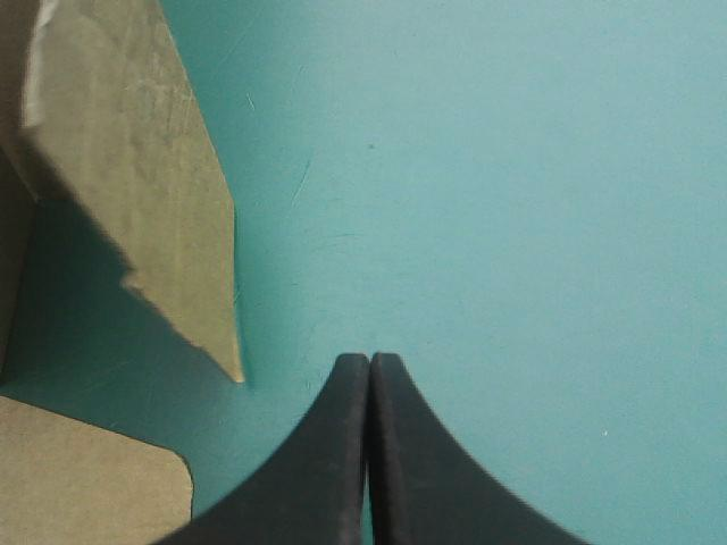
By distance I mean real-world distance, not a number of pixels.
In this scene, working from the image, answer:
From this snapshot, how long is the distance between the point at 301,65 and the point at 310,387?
0.187 m

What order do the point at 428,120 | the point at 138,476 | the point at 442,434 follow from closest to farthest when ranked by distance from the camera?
the point at 442,434 < the point at 138,476 < the point at 428,120

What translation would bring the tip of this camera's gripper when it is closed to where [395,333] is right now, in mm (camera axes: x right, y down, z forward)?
(15, 11, 154)

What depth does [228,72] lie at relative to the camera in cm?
33.0

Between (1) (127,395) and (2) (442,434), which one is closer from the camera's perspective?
(2) (442,434)

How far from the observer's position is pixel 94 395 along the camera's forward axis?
262 millimetres

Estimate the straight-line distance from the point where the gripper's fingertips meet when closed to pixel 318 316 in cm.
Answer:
15.7

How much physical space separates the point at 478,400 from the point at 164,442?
0.146 m

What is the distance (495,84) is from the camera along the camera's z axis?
1.086 ft

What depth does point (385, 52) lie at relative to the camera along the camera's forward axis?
0.337 meters

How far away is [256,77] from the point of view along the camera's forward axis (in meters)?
0.329

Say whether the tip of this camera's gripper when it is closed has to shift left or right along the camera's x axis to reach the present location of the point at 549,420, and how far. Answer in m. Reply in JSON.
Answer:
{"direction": "right", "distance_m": 0.086}

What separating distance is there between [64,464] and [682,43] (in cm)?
40.6

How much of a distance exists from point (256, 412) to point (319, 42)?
0.709 ft

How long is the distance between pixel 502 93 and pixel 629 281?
0.127m

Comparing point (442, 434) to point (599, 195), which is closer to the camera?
point (442, 434)

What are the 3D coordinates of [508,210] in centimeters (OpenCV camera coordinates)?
(7.8, -1.9, 30.1)

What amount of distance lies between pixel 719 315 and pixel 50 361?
12.84 inches

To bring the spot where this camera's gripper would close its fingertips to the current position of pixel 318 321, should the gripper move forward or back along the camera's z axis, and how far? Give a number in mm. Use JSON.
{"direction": "forward", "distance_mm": 155}

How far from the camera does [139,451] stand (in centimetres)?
25.4

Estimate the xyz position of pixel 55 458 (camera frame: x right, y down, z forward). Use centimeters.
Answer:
(-13.7, 9.5, 25.3)

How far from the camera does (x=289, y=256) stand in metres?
0.289

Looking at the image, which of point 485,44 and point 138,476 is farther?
point 485,44

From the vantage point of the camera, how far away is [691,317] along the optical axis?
28.2cm

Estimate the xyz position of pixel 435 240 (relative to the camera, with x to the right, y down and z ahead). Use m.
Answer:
(0.039, -0.003, 0.294)

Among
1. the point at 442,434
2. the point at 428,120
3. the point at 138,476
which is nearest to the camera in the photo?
the point at 442,434

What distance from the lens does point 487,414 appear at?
263 millimetres
